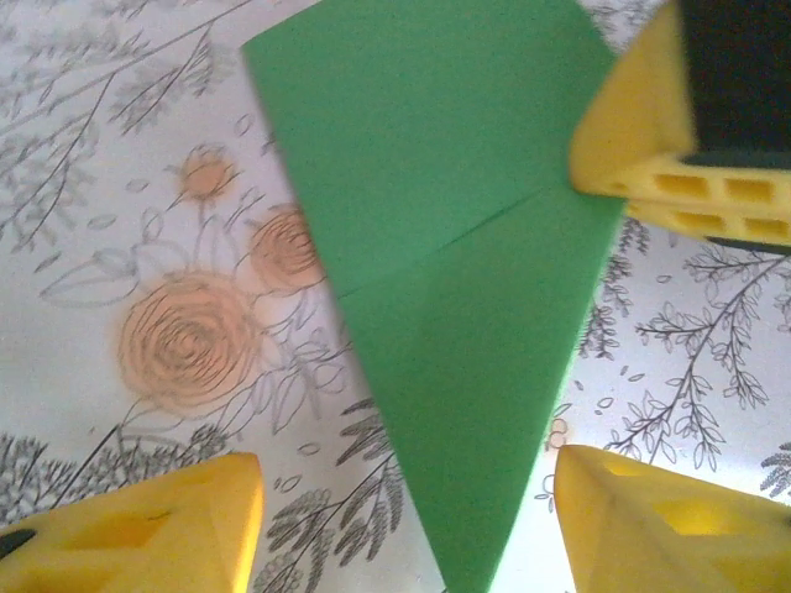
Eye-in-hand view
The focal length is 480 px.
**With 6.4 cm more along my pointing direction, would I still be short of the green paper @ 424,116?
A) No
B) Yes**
B

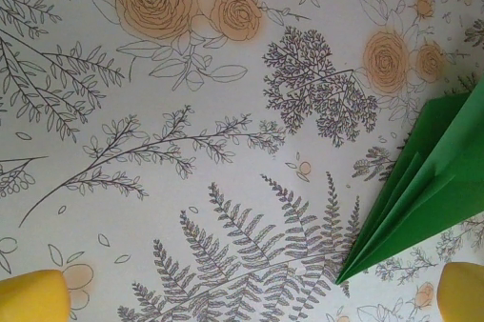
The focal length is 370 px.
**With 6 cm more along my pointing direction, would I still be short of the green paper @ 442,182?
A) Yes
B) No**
A

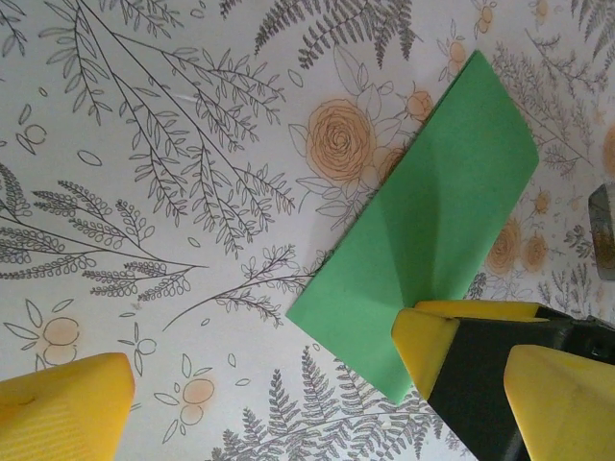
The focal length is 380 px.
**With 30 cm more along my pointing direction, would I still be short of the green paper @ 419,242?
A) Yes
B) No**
B

